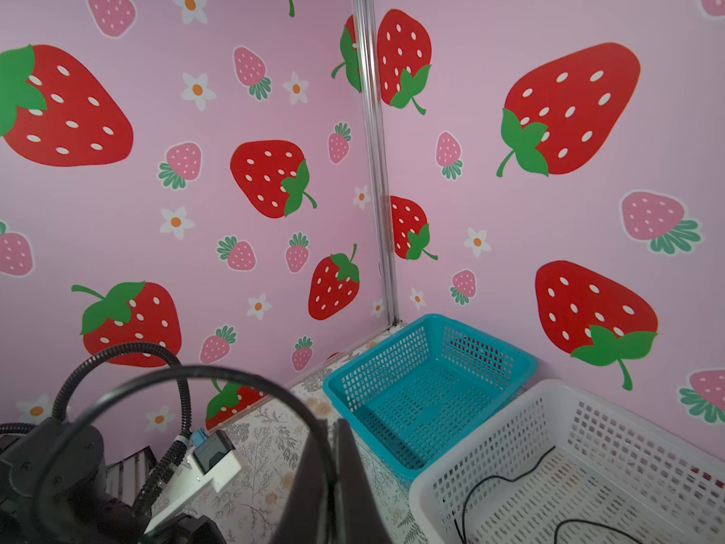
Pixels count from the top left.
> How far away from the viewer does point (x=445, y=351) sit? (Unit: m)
0.780 m
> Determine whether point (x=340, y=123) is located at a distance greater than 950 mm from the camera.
No
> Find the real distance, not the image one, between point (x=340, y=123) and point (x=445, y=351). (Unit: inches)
23.2 in
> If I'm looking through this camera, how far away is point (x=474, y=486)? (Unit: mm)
474 mm
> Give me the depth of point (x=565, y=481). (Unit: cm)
51.6 cm
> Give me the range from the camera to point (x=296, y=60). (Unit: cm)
65.2 cm
